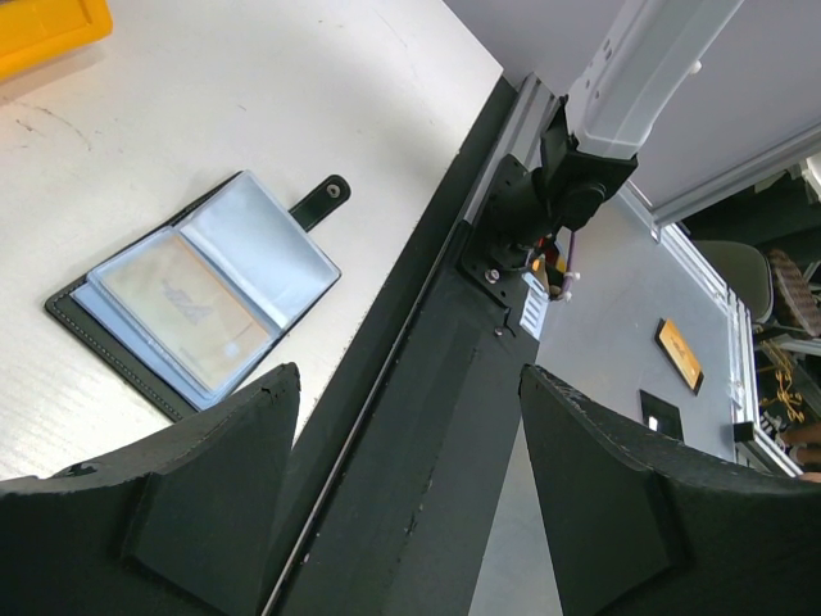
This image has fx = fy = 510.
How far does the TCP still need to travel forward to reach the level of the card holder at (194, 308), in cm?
11.0 centimetres or so.
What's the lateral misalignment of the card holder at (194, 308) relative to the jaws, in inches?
5.1 inches to the left to line up with the card holder at (194, 308).
